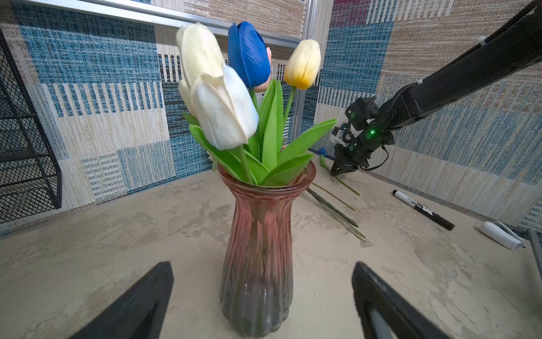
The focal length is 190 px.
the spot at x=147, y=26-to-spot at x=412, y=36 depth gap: 121 millimetres.
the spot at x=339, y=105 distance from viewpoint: 744 millimetres.
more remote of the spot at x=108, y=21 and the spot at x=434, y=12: The spot at x=434, y=12.
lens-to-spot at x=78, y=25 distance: 347 millimetres.
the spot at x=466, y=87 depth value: 318 millimetres.
